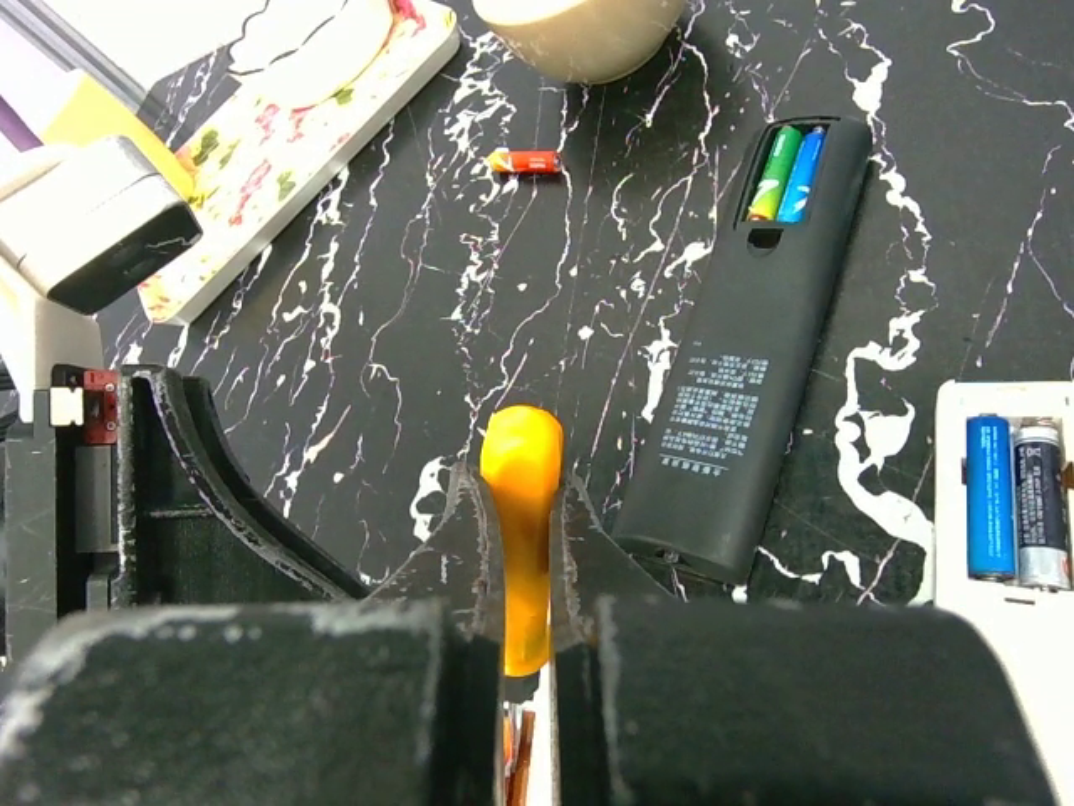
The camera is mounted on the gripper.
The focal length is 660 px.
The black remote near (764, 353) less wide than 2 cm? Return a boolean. False
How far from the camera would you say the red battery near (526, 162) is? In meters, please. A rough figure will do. It's roughly 0.34 m from the lens.
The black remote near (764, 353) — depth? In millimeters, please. That's 220 mm.
